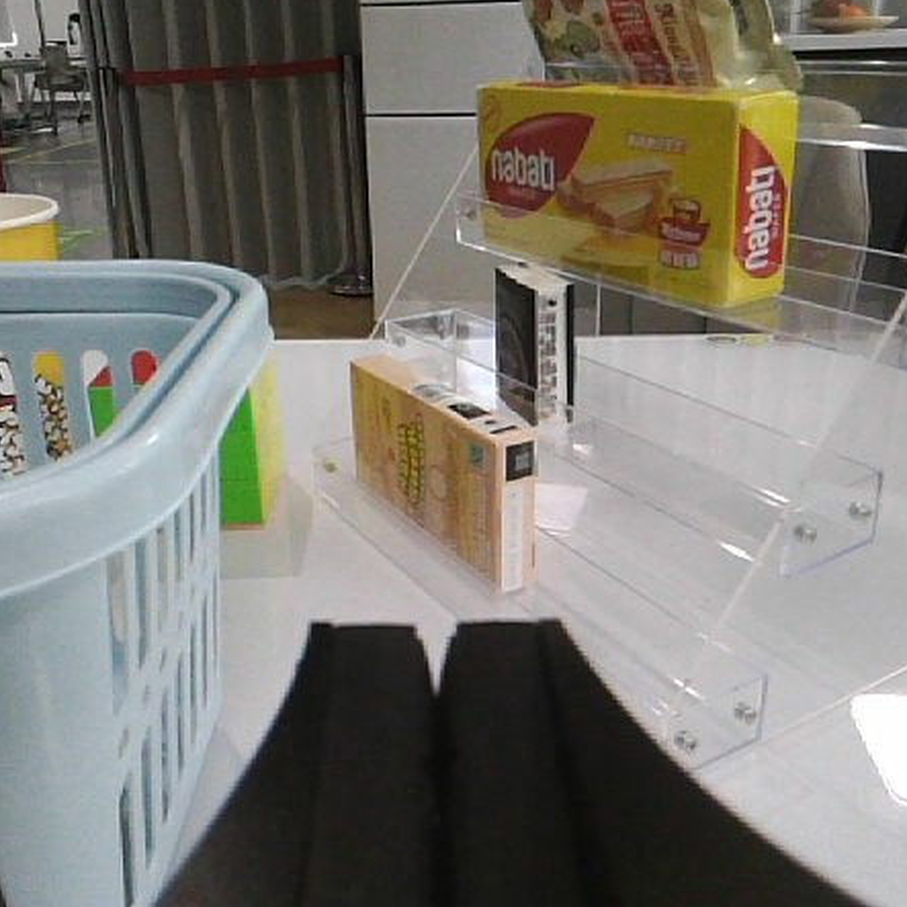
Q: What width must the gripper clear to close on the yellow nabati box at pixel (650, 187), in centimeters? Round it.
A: 9 centimeters
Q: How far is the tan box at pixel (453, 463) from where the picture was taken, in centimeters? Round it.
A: About 51 centimeters from the camera.
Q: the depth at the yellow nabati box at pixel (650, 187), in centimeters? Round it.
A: Somewhere near 47 centimeters.
